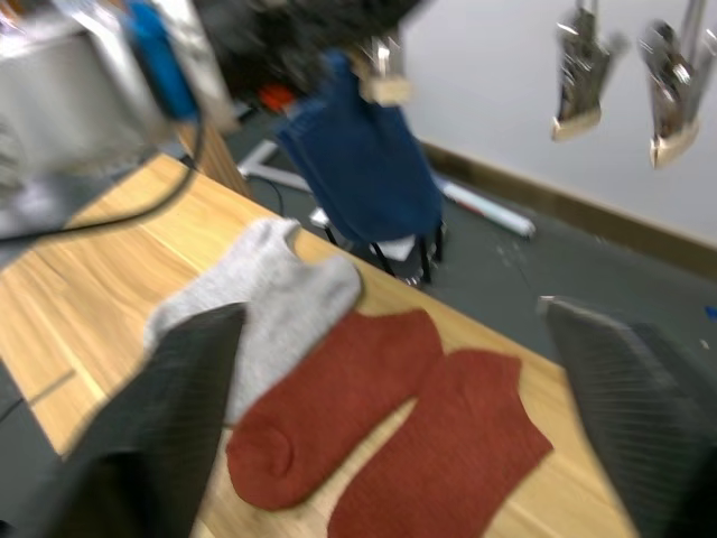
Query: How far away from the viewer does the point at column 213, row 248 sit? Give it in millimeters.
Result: 473 millimeters
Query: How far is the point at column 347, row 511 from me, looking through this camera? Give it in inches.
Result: 11.3 inches
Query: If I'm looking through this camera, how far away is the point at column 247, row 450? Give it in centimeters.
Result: 32.1 centimeters
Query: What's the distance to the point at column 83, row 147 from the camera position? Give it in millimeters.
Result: 181 millimeters
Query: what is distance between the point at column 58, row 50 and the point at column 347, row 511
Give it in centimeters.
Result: 29.3 centimeters
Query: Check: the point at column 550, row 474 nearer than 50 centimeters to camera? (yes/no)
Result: yes
